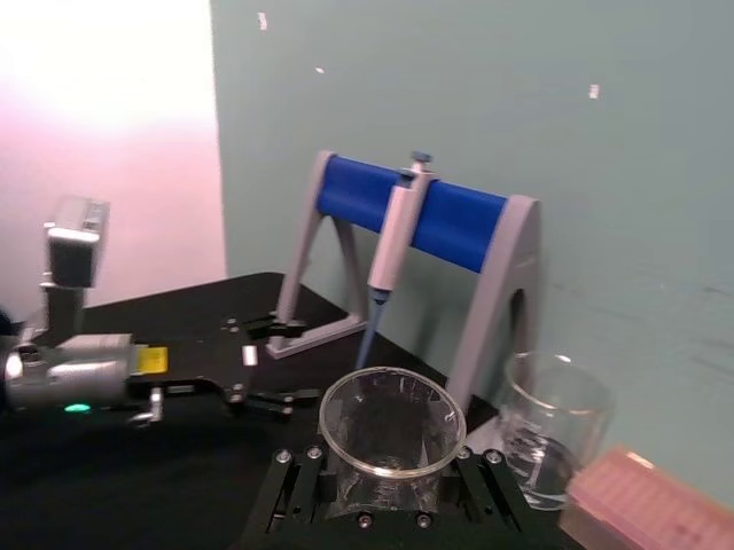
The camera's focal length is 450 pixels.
### distance from camera to the spot at pixel 505,138? Report lengths in inches. Leave out the unit.
18.4

### How far apart, point to point, are the spot at pixel 317,332 and the spot at pixel 20,215? Report lengths in inches. Leave out the unit.
25.4

### Which is the far one, the spot at pixel 569,117 or the spot at pixel 33,175?
spot at pixel 33,175

### When you look at this picture and think about how far things are from the camera, which would you say is nearer, the spot at pixel 317,332 or the spot at pixel 20,215?
spot at pixel 317,332

